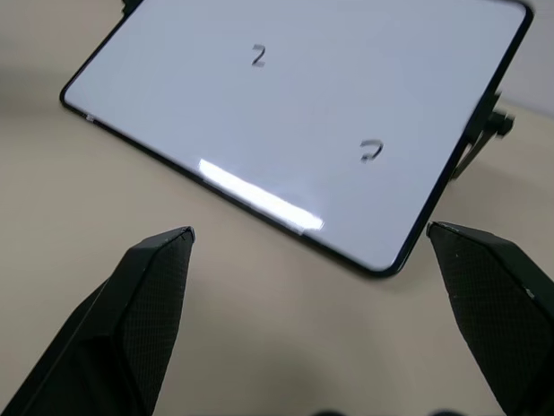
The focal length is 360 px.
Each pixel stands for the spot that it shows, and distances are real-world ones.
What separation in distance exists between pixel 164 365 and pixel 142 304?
0.85 inches

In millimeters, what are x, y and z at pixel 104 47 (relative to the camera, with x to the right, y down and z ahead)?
(-135, -125, 272)

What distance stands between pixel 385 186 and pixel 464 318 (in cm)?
11.3

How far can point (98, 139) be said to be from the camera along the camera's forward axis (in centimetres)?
24.8

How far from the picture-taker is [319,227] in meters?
0.193

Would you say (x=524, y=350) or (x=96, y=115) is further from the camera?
(x=96, y=115)

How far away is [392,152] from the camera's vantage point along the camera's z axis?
0.646 ft

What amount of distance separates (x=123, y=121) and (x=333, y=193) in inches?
6.16

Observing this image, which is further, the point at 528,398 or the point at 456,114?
the point at 456,114

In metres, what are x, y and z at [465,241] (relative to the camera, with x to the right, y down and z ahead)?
(0.046, 0.008, 0.086)

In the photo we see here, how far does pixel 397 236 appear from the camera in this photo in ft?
0.592

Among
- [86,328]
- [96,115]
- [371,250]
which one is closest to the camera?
[86,328]

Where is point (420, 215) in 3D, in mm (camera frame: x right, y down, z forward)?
(73, 4, 180)

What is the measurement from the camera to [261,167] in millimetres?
214

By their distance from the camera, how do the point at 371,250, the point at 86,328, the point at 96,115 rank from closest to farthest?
the point at 86,328 → the point at 371,250 → the point at 96,115

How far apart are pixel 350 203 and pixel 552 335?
5.36 inches

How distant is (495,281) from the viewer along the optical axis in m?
0.074

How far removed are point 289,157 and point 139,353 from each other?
161 millimetres

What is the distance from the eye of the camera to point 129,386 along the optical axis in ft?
0.212

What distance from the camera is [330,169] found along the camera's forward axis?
204 mm

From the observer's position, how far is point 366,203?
192mm

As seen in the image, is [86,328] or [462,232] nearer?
[86,328]

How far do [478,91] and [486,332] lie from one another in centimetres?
16.2
